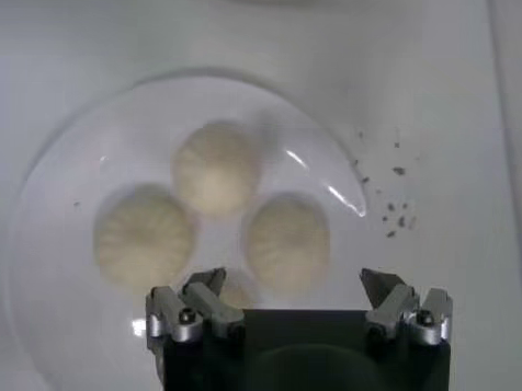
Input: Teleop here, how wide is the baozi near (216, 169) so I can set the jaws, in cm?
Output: 8.5cm
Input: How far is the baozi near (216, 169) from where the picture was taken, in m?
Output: 0.331m
